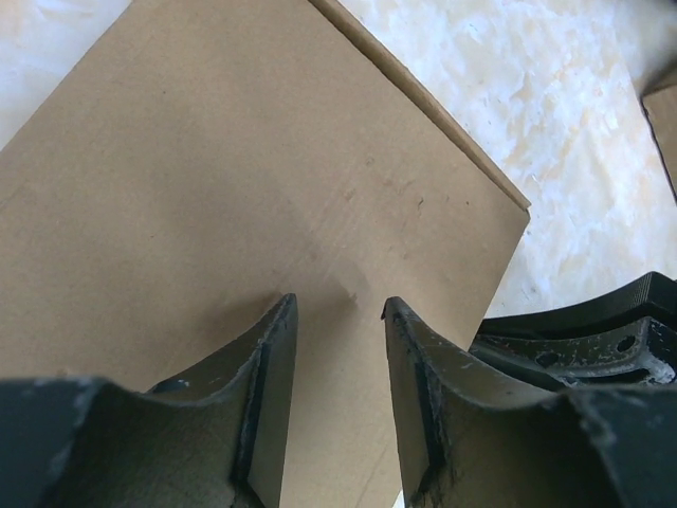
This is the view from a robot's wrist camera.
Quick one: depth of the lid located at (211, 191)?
145mm.
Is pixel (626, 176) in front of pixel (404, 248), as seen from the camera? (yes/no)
No.
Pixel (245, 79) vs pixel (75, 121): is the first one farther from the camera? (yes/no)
Yes.
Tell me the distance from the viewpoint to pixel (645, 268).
350mm.
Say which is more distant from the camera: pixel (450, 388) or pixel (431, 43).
Pixel (431, 43).
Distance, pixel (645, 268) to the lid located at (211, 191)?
369mm.
